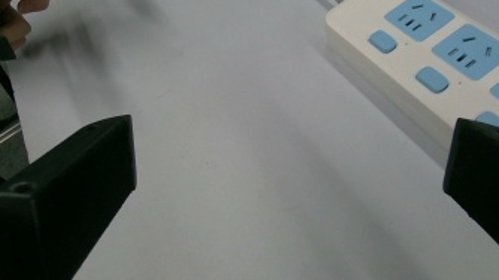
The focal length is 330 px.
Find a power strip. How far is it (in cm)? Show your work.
Position in the image: (452, 73)
Opposite edges: (424, 129), (484, 28)
Size in the image = sqrt((484 - 424)**2 + (129 - 28)**2) = 117 px
Physical size ~ 7.7 cm
Depth = focal length * physical size / size in the image = 330 * 7.7 / 117 = 21.7 cm
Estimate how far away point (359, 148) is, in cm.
21.9
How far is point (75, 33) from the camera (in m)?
0.365
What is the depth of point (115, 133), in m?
0.083
